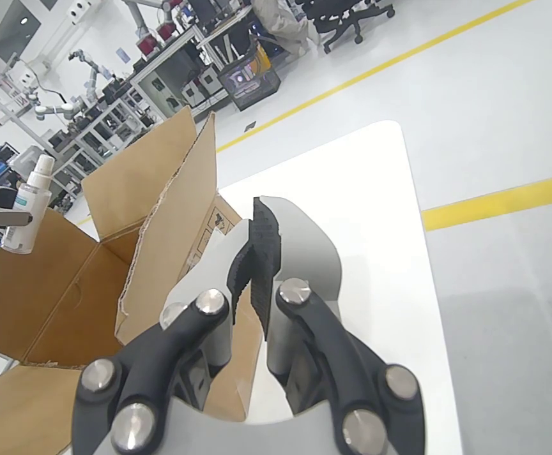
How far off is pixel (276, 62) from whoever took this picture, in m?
The estimated depth of pixel (276, 62) from the camera is 3.35 metres.

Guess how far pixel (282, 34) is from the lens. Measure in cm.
Pixel (282, 34) lies at roughly 292 centimetres from the camera.

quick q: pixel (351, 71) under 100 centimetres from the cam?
No.

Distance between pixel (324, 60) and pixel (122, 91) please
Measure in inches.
Pixel (324, 60) and pixel (122, 91) are 107 inches apart.

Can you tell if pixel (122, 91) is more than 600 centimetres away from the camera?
No.

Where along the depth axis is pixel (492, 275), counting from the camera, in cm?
Pixel (492, 275) is at a depth of 92 centimetres.

